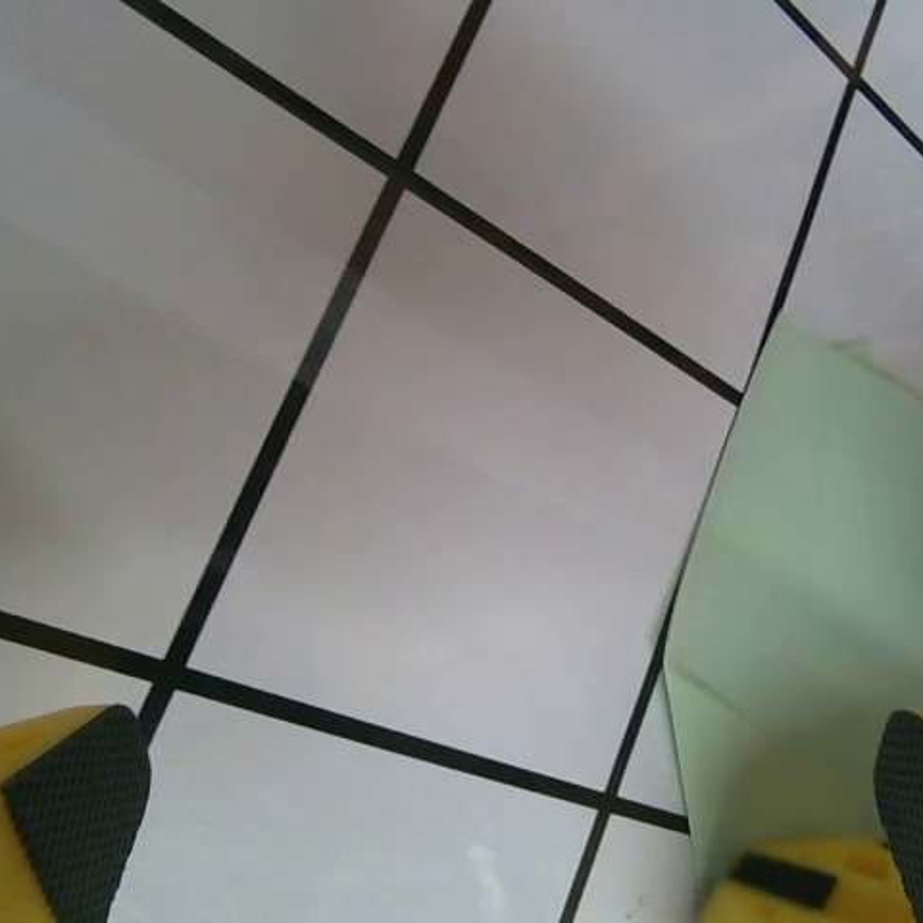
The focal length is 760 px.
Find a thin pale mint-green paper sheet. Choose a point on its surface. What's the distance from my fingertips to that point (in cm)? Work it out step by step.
Where the fingertips would meet: pixel (511, 742), depth: about 9.4 cm
Thin pale mint-green paper sheet: pixel (856, 508), depth: about 20.9 cm
Forward = object depth - fingertip depth = 20.9 - 9.4 = 11.5 cm
Right of the fingertips: about 9.7 cm
Down from the fingertips: about -2.2 cm
Straight-line distance = sqrt(forward^2 + right^2 + down^2) = sqrt(11.5^2 + 9.7^2 + (-2.2)^2) = 15.2 cm
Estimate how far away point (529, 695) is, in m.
0.161
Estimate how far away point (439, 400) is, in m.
0.150
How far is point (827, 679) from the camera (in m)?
0.204
